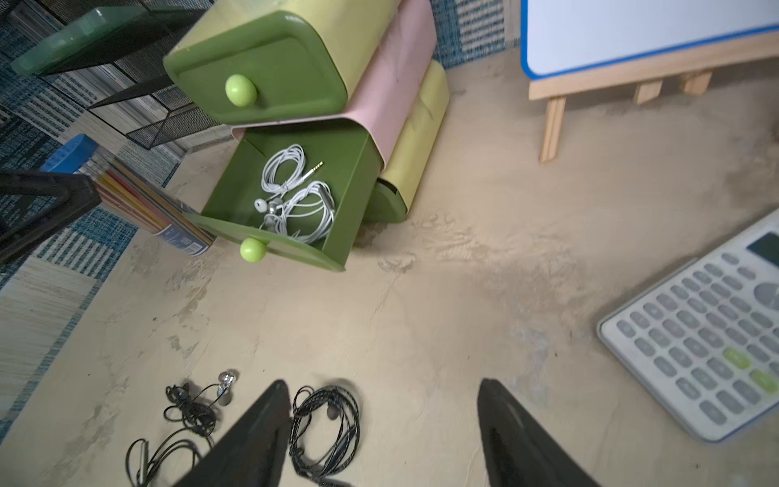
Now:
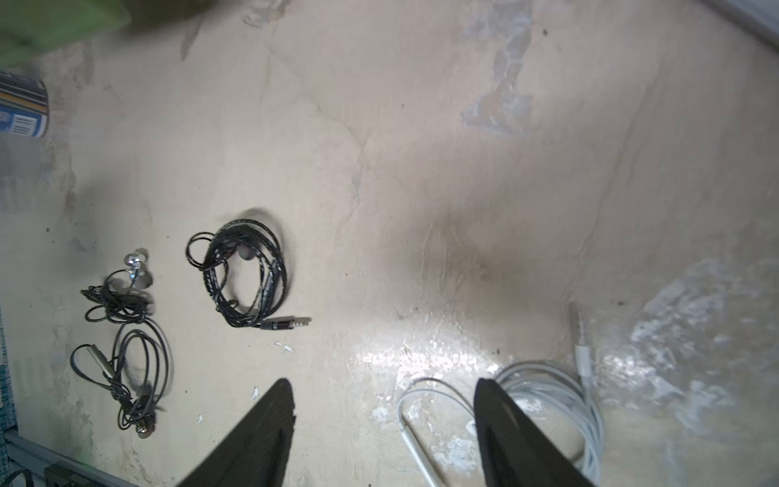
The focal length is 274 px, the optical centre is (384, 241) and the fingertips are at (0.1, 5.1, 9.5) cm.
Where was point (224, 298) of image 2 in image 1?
[296, 444]
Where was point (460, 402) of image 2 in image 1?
out of view
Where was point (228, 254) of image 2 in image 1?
[314, 407]
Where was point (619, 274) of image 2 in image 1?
out of view
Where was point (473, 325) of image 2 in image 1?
out of view
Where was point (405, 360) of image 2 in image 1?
out of view
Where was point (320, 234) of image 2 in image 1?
[392, 421]
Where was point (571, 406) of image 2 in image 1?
out of view
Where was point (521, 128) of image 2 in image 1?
[542, 404]
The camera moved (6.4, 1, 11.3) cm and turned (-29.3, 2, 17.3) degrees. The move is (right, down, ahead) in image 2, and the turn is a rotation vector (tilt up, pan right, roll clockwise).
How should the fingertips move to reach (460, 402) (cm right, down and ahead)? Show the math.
Same point in image 1: out of view, so can't triangulate
Depth by eye ≈ 14.7 cm
Right of the camera ≈ 4.1 cm
Down from the camera ≈ 8.1 cm
Offset = (right, down, depth) - fingertips = (4.1, 8.1, 14.7) - (0.1, 5.1, 9.5) = (4.0, 3.0, 5.2) cm
Would the fingertips close on that exact spot? no
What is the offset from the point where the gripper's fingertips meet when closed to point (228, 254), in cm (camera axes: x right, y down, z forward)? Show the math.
Same point in image 1: (314, 407)
Lens distortion: small
With the camera's turn undone = (314, 407) rotated by (29.3, -2, -17.3) degrees = (341, 264)
Disparity in x = 341 - 228 = 113 px
Pixels from centre = 341 - 384 = -43 px
Depth = (focal length × move right - pixels from centre × move ahead) / disparity = (274 × 6.4 - (-43) × 11.3) / 113 = (1753.6 - (-485.9)) / 113 = 2239.5 / 113 = 19.8 cm
Right of the camera = (x - centre x) × depth / focal length = (228 - 384) × 19.8 / 274 = -11.3 cm
Down from the camera = (y - centre y) × depth / focal length = (254 - 241) × 19.8 / 274 = 0.9 cm
Offset = (right, down, depth) - fingertips = (-11.3, 0.9, 19.8) - (0.1, 5.1, 9.5) = (-11.4, -4.2, 10.3) cm
Would the fingertips close on that exact spot? no
